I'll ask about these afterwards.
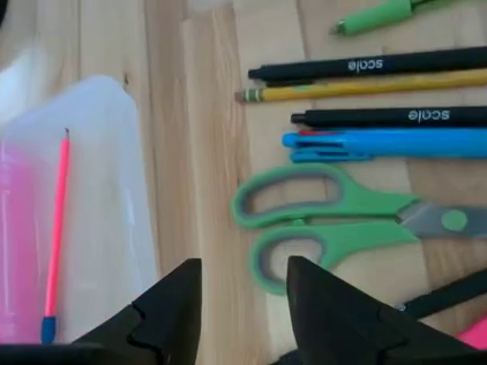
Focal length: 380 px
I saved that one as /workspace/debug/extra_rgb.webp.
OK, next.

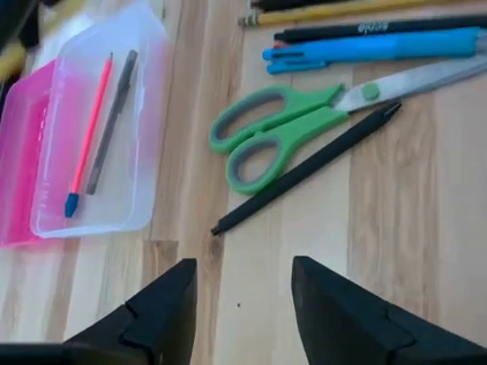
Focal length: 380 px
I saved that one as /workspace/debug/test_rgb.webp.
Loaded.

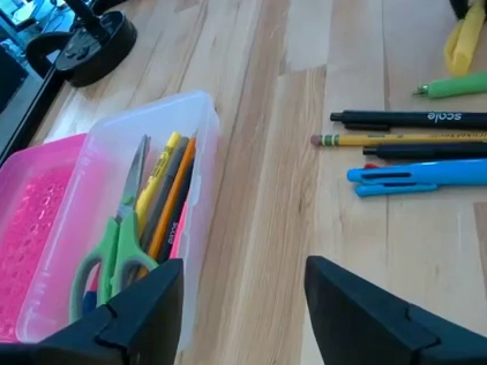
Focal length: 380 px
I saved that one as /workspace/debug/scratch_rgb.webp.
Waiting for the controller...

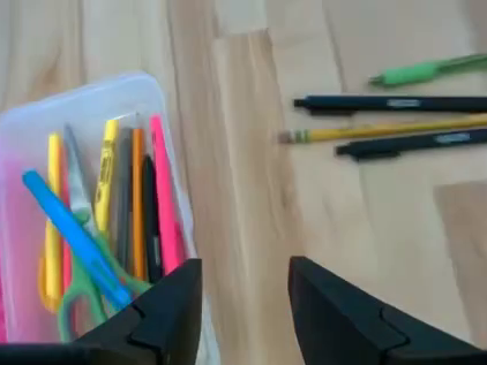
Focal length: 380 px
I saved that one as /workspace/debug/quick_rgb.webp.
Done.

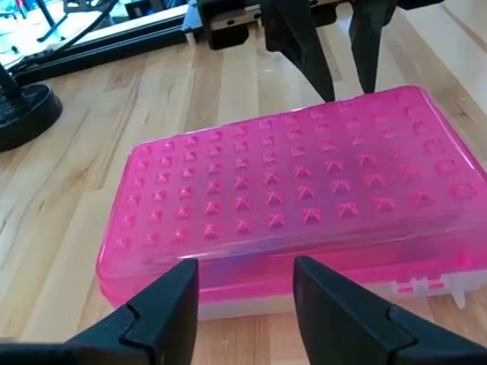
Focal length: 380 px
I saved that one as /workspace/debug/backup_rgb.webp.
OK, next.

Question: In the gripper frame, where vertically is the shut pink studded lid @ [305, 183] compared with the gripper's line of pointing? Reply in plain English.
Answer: 0.1 centimetres up relative to the gripper axis.

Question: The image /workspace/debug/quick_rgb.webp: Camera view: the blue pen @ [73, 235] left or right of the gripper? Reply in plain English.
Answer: Going by the photo, left.

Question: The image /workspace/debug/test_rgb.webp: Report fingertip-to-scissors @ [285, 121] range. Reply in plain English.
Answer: About 17.3 centimetres.

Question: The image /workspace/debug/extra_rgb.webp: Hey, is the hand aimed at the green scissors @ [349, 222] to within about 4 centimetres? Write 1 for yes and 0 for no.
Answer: 0

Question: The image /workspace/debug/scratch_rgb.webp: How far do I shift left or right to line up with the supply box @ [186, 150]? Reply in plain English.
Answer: Estimate: 3.4 centimetres to the left.

